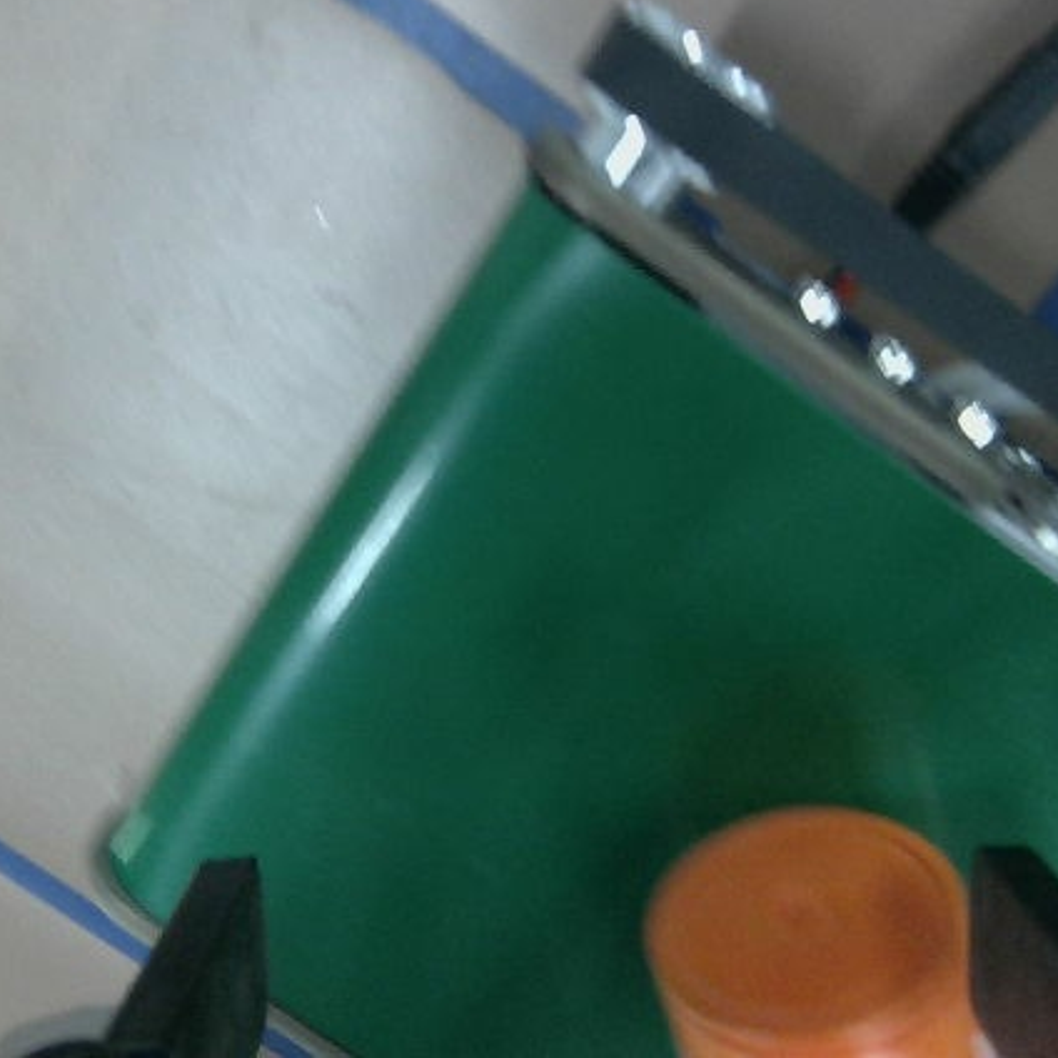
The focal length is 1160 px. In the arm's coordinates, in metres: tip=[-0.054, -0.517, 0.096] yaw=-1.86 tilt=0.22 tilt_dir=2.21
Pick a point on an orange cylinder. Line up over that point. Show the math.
Orange cylinder: at (812, 926)
Spot straight below the gripper: (617, 761)
Offset right in the picture ≈ 0.031 m
Offset up in the picture ≈ -0.020 m
Picture right, in the arm's axes = (cos(yaw), sin(yaw)) = (cos(-1.86), sin(-1.86)) = (-0.285, -0.958)
Picture up, in the arm's axes = (-sin(yaw), cos(yaw)) = (0.958, -0.285)
Move = offset right × picture right + offset up × picture up = 0.031 × (-0.285, -0.958) + (-0.020) × (0.958, -0.285) = (-0.028, -0.024) m
New position = tip + move = (-0.054, -0.517) + (-0.028, -0.024) = (-0.082, -0.541) m
Length of the move = √((-0.028)² + (-0.024)²) = 0.037 m
Lined up before the move (within 0.02 m)? 0.037 ≥ 0.02, so no
